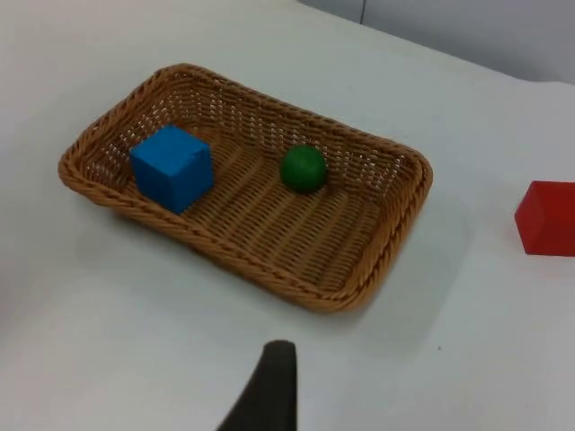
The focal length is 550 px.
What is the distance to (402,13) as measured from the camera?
765mm

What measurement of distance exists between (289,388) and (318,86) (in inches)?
24.06

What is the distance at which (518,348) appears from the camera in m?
0.439

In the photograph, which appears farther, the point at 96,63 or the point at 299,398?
the point at 96,63

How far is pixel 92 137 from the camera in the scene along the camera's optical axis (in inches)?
19.56

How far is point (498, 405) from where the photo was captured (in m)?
0.405

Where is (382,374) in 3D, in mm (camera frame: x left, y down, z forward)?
(-73, 109, 417)

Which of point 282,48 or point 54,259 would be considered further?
point 282,48

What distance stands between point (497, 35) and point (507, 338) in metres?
0.448

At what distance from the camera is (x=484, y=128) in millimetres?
627

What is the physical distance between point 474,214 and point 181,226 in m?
0.286

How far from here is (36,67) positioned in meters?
0.663

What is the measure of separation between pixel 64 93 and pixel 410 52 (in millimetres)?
436

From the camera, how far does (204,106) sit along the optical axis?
57.3cm

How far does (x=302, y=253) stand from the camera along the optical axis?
47.7 cm

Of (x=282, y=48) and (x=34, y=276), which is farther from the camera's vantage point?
(x=282, y=48)

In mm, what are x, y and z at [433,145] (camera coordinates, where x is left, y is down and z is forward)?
(-161, -94, 603)
